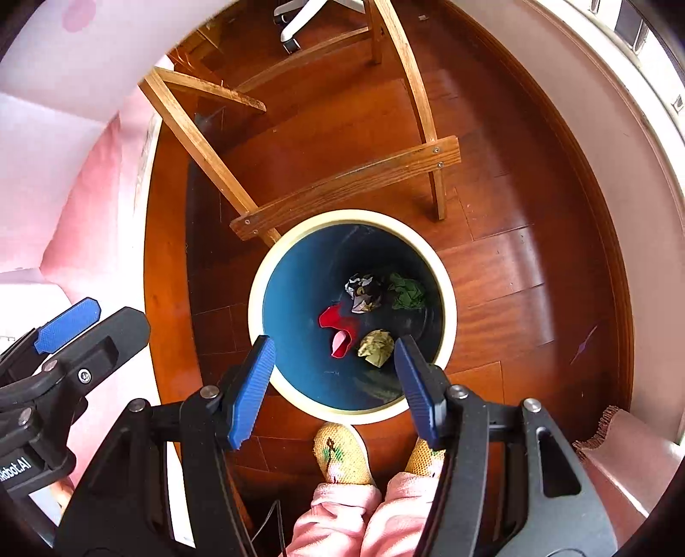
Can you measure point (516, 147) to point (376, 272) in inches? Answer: 18.1 inches
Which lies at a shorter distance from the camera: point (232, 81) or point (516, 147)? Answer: point (516, 147)
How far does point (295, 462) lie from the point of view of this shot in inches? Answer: 21.9 inches
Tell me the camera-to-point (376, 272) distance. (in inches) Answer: 19.3 inches
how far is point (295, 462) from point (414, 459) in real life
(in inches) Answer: 12.8 inches
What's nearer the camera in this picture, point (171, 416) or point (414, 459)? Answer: point (171, 416)
